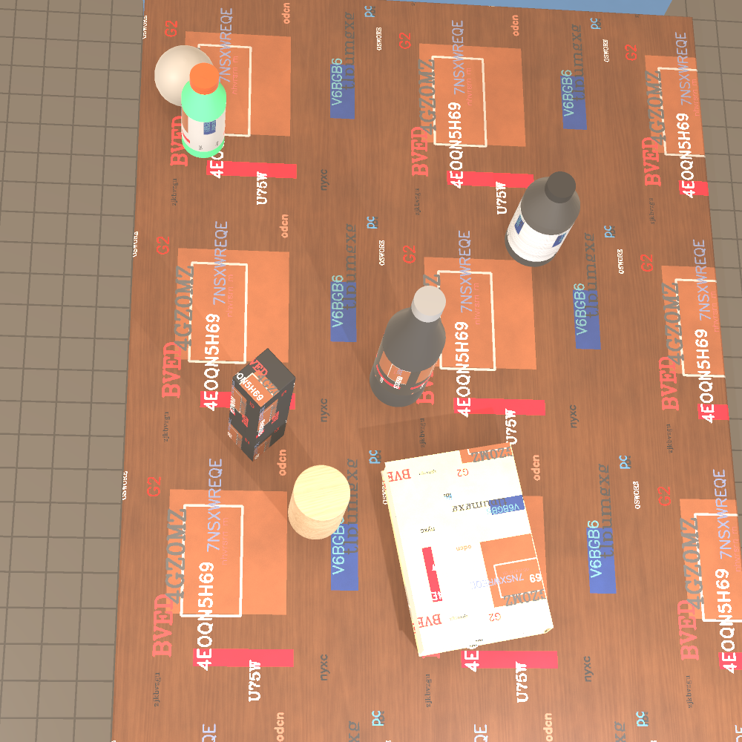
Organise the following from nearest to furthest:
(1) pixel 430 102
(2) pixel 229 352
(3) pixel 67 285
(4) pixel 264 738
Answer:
(4) pixel 264 738, (2) pixel 229 352, (1) pixel 430 102, (3) pixel 67 285

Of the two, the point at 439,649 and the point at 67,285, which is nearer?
the point at 439,649

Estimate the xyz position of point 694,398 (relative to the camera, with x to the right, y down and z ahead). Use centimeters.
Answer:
(35.2, 3.0, 165.3)

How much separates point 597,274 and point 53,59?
4.065ft

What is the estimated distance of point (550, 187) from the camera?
1.554 metres

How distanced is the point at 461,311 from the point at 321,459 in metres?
0.230

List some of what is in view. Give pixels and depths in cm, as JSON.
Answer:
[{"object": "box", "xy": [260, 404], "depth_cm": 139.6}]

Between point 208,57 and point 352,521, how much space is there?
0.535 meters

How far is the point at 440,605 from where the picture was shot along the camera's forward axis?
1.511m

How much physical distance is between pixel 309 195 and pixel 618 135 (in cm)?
36.8

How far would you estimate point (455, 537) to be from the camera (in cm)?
153.6

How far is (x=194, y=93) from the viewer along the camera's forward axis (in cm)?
156.9

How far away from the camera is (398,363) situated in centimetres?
149.2

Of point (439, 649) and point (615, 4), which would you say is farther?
point (615, 4)

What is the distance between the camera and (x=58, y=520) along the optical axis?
7.542 ft

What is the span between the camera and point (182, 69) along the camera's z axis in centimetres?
163.9

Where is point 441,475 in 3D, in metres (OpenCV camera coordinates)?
(0.073, 0.107, 1.556)

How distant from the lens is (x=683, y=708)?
5.053 feet
